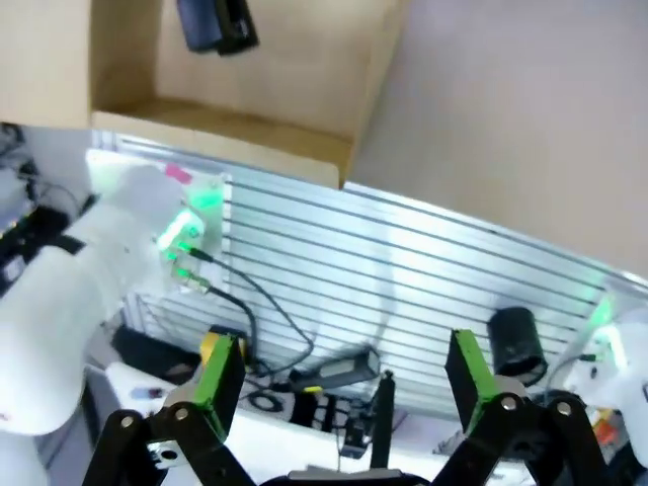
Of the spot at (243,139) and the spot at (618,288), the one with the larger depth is the spot at (618,288).
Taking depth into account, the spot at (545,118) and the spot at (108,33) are 322 millimetres apart.
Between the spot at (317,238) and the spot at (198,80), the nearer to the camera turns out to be the spot at (198,80).
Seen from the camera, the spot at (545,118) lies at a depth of 234 millimetres.
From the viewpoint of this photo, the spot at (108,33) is 192 millimetres away.
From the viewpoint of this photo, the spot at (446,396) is 646 millimetres away.
